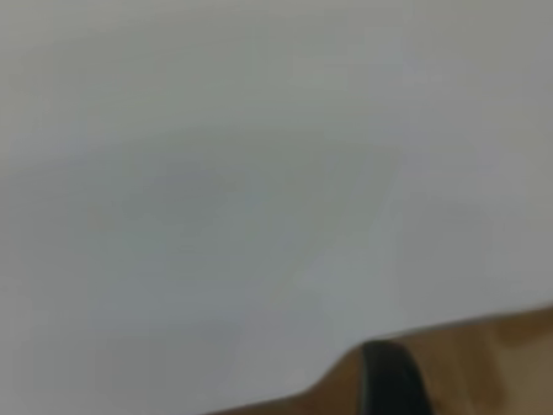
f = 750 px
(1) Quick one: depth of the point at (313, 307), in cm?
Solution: 48.9 cm
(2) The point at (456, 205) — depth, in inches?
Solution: 20.5 in
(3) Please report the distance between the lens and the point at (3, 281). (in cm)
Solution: 48.1 cm
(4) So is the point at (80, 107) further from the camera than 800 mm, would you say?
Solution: no
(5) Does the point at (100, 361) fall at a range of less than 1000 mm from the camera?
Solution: yes
